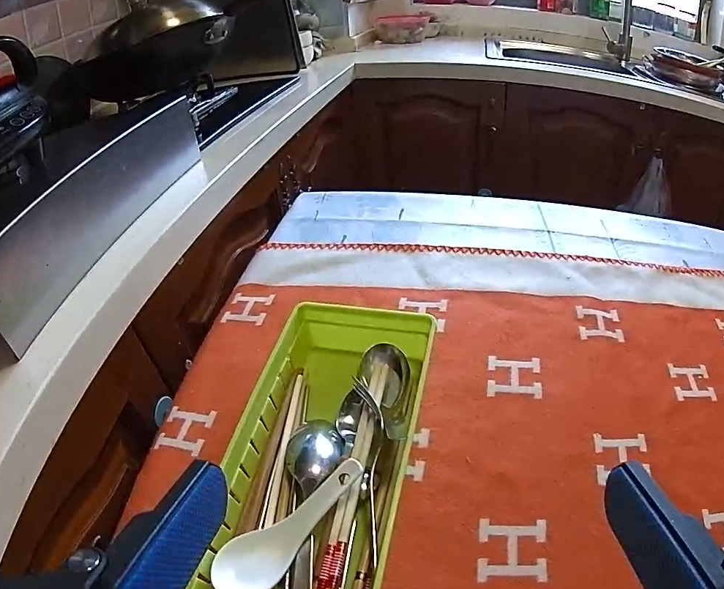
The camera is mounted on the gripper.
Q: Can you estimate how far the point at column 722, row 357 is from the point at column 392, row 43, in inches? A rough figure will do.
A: 47 inches
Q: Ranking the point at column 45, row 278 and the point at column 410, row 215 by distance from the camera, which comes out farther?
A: The point at column 410, row 215
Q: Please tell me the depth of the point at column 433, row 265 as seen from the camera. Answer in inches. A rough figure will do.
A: 19 inches
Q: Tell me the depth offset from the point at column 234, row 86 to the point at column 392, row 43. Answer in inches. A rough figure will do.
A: 14 inches
